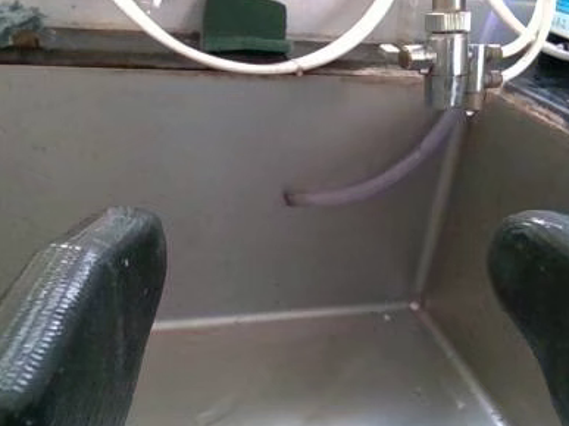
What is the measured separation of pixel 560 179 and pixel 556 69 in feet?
0.408

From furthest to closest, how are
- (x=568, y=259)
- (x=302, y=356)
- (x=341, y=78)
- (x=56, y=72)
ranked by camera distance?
(x=302, y=356) > (x=341, y=78) > (x=56, y=72) > (x=568, y=259)

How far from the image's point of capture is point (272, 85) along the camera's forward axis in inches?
15.80

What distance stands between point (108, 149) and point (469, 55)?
0.773 ft

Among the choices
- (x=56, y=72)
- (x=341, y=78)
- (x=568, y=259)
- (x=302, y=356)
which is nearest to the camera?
(x=568, y=259)

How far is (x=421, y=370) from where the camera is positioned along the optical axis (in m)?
0.465

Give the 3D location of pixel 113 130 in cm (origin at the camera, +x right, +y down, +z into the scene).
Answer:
(-11.2, -5.5, 38.8)

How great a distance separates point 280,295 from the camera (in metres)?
0.490

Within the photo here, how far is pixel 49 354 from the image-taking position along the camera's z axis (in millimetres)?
61

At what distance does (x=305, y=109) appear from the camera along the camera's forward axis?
1.364 feet

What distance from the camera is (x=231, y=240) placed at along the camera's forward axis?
452 mm

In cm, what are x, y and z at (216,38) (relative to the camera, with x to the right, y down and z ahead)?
(-4.6, -11.9, 39.8)

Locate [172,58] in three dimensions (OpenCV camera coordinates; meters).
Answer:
(-0.073, -0.102, 0.383)

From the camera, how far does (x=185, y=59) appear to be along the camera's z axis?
38.4 cm

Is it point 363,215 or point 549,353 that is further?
point 363,215

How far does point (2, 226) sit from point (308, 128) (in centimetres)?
22.0

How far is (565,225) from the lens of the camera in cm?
8.7

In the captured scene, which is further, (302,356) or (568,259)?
(302,356)

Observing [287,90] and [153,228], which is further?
[287,90]

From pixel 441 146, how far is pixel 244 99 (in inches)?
6.35

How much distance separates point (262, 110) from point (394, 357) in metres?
0.224

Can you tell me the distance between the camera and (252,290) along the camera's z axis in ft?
1.571
